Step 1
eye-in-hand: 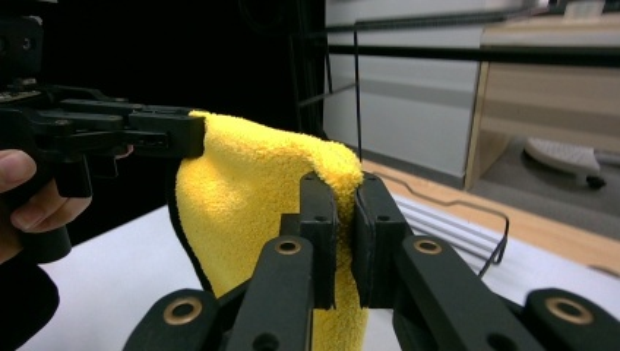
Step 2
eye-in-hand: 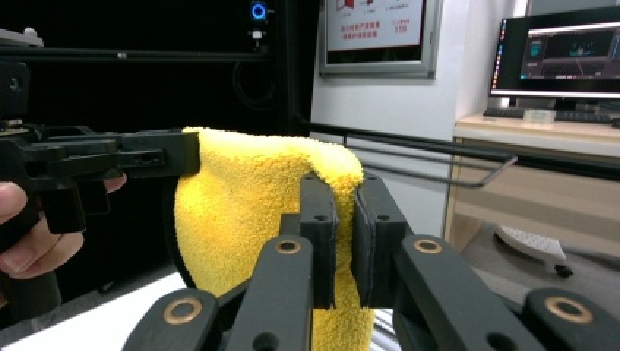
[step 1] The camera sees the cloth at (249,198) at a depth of 14.9 centimetres.
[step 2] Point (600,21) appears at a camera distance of 122.2 centimetres.
